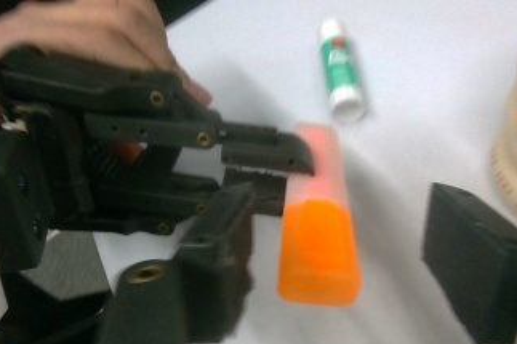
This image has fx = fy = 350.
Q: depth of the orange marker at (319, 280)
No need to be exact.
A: It's roughly 11 centimetres from the lens.
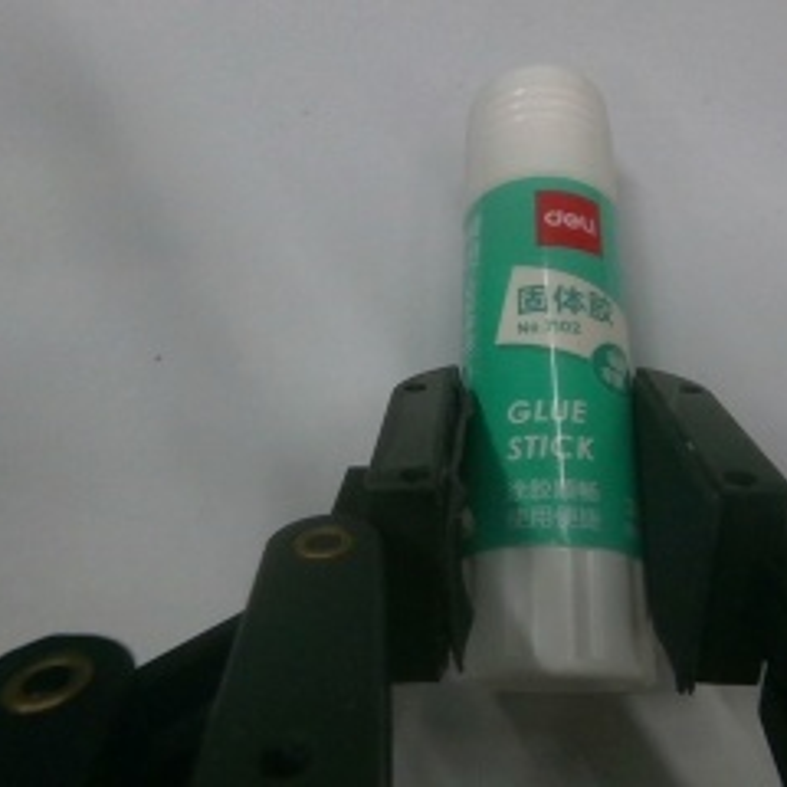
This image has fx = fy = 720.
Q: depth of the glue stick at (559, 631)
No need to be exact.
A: It's roughly 7 centimetres from the lens.
